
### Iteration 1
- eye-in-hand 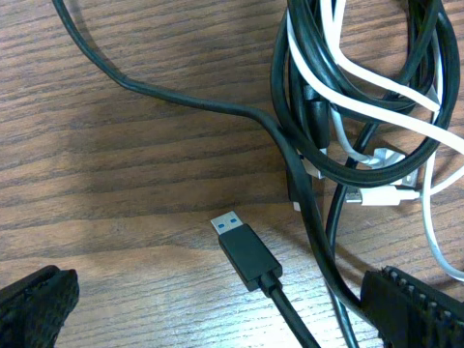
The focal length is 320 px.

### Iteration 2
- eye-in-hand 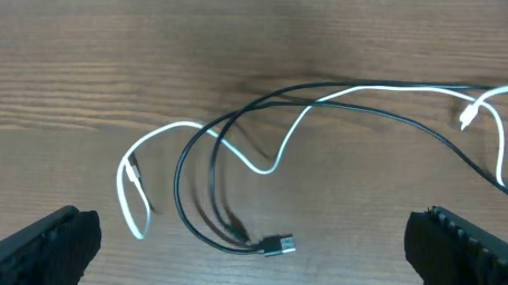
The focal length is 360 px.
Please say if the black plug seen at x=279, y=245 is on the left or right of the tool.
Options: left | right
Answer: right
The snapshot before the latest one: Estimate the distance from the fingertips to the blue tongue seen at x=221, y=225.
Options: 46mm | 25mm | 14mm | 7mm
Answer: 46mm
